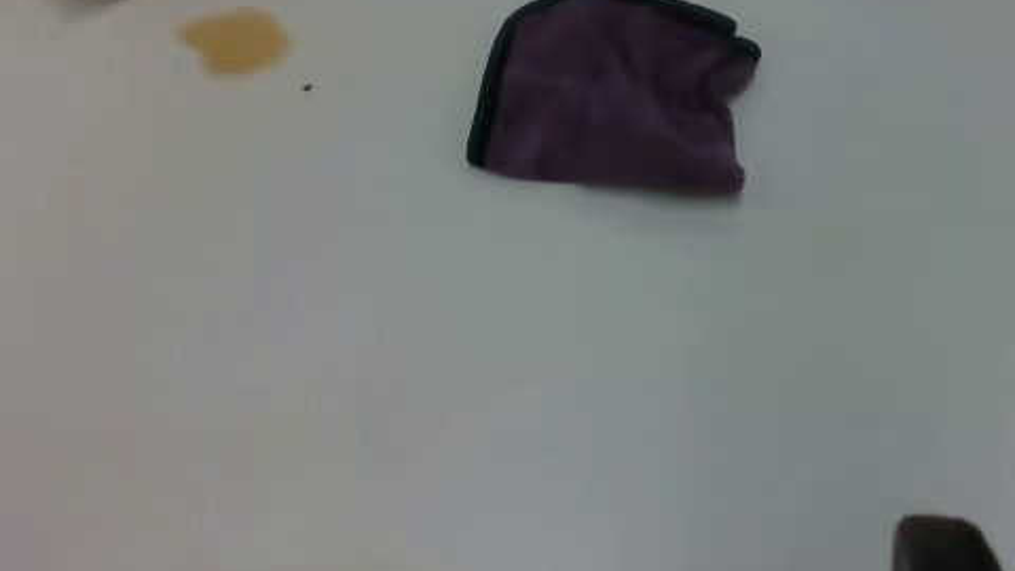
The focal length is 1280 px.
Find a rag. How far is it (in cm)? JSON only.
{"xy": [614, 108], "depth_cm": 56.8}
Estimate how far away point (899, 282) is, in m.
0.55
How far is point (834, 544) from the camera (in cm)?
48.5
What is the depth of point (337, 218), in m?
0.55
